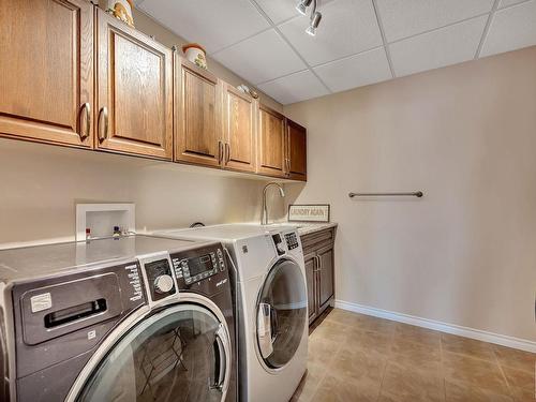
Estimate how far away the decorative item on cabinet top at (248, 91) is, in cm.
208.0
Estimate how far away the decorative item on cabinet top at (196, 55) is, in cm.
164.6
